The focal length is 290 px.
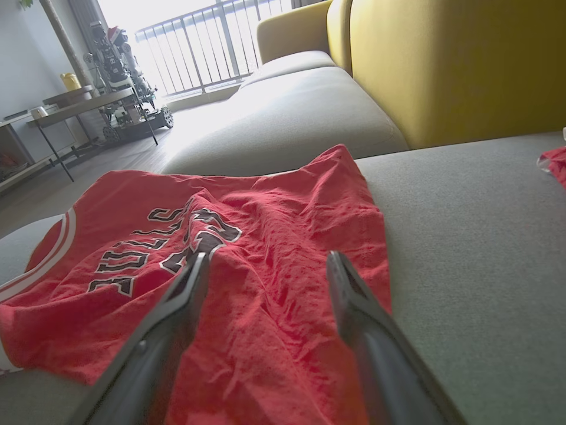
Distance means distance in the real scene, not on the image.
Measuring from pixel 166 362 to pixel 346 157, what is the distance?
28.6cm

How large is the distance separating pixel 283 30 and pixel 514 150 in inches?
92.81

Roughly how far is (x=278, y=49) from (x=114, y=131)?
160.7 centimetres

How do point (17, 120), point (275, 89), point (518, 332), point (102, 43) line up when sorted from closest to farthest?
point (518, 332) < point (275, 89) < point (17, 120) < point (102, 43)

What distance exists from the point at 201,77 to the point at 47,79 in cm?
152.5

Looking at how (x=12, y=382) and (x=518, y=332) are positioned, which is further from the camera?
(x=12, y=382)

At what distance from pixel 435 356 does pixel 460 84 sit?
44.9 cm

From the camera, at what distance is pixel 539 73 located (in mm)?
424

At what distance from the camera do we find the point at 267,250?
0.791 ft

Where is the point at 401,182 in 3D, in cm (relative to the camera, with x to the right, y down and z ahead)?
(12.4, -3.2, 31.7)

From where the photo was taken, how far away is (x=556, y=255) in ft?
0.64

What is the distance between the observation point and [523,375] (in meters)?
0.14

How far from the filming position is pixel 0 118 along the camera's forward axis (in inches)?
80.87

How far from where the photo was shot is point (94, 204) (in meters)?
0.34

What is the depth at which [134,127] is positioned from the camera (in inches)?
98.84

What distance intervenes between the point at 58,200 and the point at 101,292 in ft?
6.17

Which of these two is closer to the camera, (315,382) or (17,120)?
(315,382)

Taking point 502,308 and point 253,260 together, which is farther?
point 253,260

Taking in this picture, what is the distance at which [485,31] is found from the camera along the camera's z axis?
41.5 cm

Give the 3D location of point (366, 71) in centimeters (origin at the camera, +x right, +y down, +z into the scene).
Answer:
(26.5, -44.6, 94.2)

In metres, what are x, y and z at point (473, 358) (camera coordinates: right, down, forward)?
(0.098, 0.075, 0.155)

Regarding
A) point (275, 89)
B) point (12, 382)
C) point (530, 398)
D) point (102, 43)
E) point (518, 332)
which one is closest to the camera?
point (530, 398)

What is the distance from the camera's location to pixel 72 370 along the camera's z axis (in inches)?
7.18
